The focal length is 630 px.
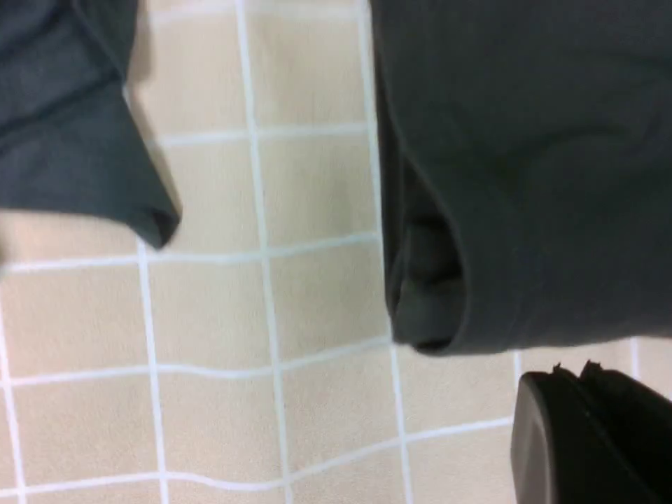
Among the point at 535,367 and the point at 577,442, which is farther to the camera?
the point at 535,367

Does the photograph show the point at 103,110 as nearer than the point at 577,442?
No

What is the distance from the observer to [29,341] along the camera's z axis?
202 millimetres

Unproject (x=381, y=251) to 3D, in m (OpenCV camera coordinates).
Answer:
(0.016, 0.000, 0.215)

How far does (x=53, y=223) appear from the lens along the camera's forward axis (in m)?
0.20

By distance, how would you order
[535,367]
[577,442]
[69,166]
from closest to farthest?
[577,442]
[69,166]
[535,367]

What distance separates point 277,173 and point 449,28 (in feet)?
0.24

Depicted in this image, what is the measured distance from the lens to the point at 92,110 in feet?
0.61

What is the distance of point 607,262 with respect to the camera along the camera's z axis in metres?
0.21

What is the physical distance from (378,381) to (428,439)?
2.9 cm

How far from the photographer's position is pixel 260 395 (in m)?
0.21

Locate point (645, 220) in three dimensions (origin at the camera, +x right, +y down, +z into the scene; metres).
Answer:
(0.103, -0.011, 0.214)

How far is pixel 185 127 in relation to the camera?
19.8cm

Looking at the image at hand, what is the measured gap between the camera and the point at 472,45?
20.9cm

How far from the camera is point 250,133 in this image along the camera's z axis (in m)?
0.20

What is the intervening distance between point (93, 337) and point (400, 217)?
4.25 inches

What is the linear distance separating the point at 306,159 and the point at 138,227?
58 millimetres

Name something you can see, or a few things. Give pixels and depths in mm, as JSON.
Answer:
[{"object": "dark grey garment", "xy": [41, 125], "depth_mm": 186}]
